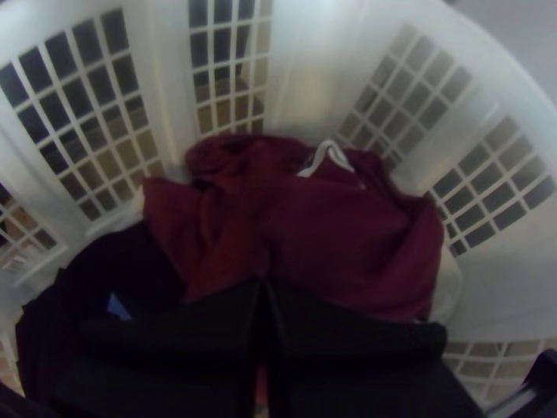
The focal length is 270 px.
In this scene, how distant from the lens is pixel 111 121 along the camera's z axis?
0.18 metres

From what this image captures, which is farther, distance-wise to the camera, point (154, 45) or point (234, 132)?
point (234, 132)

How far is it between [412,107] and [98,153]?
0.29 meters

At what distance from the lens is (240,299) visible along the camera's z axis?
7.1cm

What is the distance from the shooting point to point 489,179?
0.19m

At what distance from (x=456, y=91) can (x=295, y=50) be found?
16.0 centimetres

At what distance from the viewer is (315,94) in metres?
0.28

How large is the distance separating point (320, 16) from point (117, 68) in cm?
18.9

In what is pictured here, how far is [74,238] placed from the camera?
228 millimetres

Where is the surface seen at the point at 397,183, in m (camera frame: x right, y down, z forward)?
(0.132, -0.028, 0.274)

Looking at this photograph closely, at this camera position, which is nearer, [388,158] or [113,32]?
[113,32]

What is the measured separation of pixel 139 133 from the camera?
8.33 inches

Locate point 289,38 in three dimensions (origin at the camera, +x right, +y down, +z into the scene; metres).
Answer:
(0.013, -0.166, 0.222)

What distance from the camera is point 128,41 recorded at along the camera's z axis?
139 millimetres

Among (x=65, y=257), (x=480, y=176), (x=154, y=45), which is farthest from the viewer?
(x=65, y=257)

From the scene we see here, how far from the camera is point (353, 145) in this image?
0.30 m

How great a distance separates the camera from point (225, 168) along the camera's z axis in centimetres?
23.3

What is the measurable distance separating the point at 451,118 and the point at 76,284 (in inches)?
14.44

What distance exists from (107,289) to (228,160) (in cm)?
16.0

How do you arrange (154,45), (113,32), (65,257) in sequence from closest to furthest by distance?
1. (113,32)
2. (154,45)
3. (65,257)

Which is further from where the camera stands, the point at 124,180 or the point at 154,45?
the point at 124,180

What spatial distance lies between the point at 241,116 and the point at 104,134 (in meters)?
0.15

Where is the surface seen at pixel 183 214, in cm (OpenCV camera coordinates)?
(-7.7, 0.5, 20.8)
